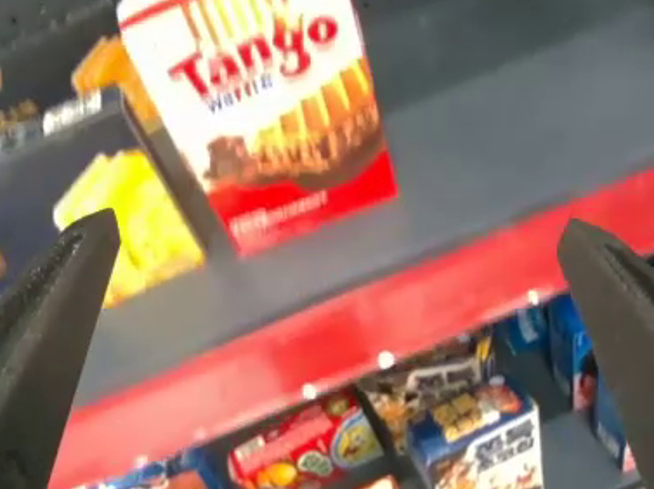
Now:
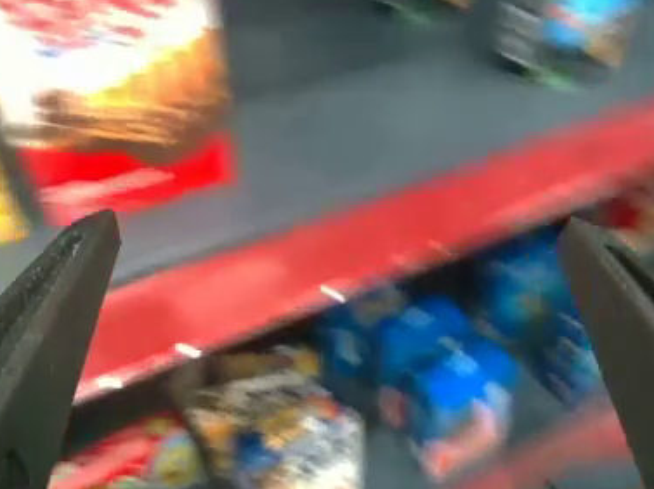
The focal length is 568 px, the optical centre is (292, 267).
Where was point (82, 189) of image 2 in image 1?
[256, 219]
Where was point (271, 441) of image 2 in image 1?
[446, 431]
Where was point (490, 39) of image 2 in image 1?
out of view
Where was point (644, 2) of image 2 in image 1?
out of view
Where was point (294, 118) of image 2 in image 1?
[457, 116]
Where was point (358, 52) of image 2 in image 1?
[529, 26]
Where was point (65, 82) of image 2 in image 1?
[231, 129]
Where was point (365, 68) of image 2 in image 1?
[537, 45]
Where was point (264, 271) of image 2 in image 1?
[429, 289]
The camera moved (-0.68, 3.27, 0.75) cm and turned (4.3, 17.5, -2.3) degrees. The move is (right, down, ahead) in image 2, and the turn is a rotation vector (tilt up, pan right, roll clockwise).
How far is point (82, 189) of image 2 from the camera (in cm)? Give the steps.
Same point in image 1: (256, 219)
Lens distortion: small
Without the rotation = (256, 219) rotated by (-4.3, -17.5, 2.3) degrees = (74, 255)
Shift in y = 255 - 189 = 66 px
Pixels from centre = 255 - 267 = -12 px
Depth = (focal length · move down - pixels from centre · move ahead) / shift = (568 · 3.27 - (-12) · 0.75) / 66 = (1857.36 - (-9)) / 66 = 1866.36 / 66 = 28.3 cm
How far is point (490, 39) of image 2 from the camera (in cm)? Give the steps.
Same point in image 1: out of view, so can't triangulate
Depth by eye ≈ 46.2 cm
